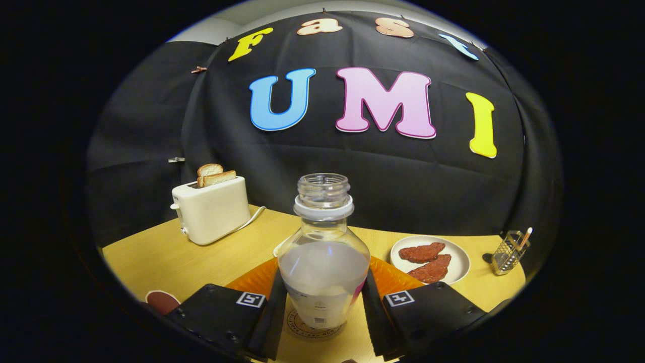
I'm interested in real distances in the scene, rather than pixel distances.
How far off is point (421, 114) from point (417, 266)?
501 mm

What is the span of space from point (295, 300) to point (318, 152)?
510 millimetres

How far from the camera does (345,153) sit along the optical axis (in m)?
0.523

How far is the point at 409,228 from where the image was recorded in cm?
52.1

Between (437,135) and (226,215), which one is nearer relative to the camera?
(226,215)

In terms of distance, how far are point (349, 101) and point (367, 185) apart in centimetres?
32.9

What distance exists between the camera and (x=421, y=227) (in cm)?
51.0

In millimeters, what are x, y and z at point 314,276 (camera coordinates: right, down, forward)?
(-7, 57, 80)

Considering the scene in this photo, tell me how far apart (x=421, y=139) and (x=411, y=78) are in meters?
0.262

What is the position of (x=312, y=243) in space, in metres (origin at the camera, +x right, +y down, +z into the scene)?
(-0.009, 0.037, 0.091)

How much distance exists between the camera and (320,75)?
46.9 cm

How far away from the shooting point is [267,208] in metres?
0.658

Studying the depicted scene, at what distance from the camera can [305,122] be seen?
1.741 feet

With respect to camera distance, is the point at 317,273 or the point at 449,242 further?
the point at 449,242

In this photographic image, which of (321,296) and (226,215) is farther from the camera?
(226,215)

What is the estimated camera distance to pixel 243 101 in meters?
0.576

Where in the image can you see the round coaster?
(312, 333)

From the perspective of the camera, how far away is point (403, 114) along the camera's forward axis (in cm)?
43.9
